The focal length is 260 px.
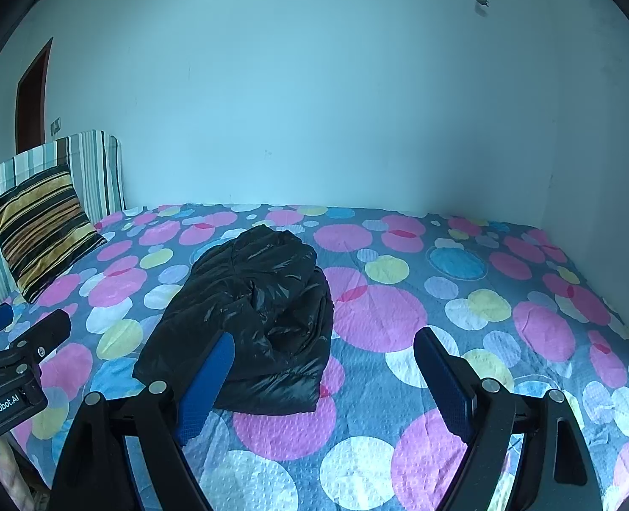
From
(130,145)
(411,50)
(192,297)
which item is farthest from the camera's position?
(130,145)

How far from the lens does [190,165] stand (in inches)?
35.43

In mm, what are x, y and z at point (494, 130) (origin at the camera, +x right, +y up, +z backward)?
(614, 441, -665)

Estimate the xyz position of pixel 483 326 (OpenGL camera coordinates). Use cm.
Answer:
(29.3, -12.2, -37.2)

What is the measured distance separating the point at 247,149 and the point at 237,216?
24.8 centimetres

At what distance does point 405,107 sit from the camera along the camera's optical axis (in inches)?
27.63

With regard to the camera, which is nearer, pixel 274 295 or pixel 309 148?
pixel 274 295

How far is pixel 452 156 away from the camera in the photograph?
29.36 inches

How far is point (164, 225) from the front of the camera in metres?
0.796

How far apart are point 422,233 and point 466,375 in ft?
2.246

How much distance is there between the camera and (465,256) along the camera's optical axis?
23.17 inches

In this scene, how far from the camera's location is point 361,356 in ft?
1.138

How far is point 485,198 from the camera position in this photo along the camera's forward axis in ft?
2.571

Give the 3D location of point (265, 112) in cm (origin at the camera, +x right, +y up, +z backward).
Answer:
(-16.8, 48.4, -77.7)

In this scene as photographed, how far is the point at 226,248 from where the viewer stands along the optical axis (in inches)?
15.84

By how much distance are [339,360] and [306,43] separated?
897 millimetres

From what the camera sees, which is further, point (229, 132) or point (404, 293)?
point (229, 132)

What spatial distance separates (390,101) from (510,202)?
0.581 meters

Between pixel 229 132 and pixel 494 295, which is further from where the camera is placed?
pixel 229 132

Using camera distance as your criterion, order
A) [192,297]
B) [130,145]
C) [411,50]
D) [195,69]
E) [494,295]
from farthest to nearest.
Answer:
[130,145], [195,69], [411,50], [494,295], [192,297]

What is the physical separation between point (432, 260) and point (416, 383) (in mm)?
355

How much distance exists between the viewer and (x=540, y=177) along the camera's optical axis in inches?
27.16

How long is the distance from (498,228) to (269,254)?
819mm
